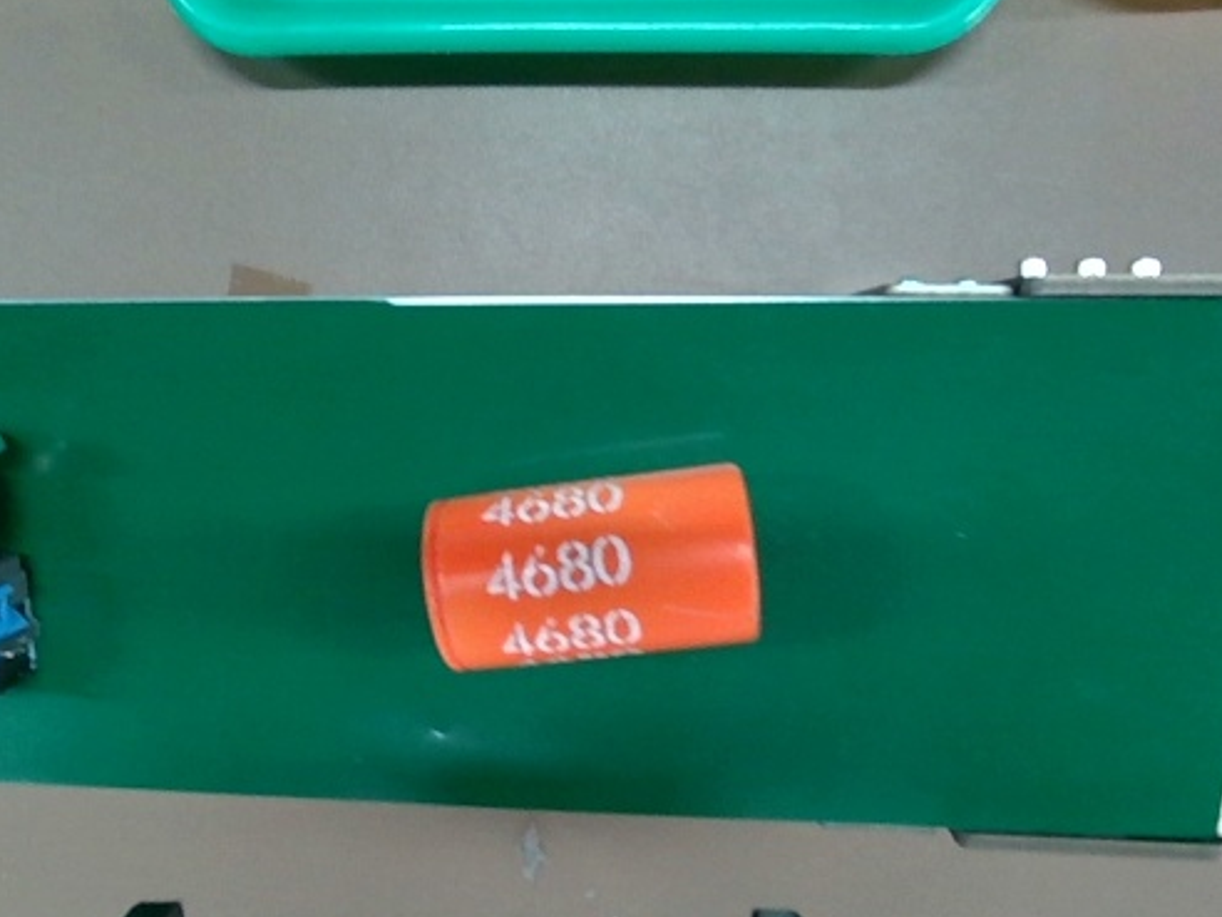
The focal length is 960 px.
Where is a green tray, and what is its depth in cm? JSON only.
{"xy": [614, 21], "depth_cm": 28.2}
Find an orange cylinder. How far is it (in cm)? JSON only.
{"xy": [619, 565], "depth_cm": 21.8}
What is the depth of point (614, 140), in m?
0.308
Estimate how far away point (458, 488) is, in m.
0.270
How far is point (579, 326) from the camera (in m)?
0.257
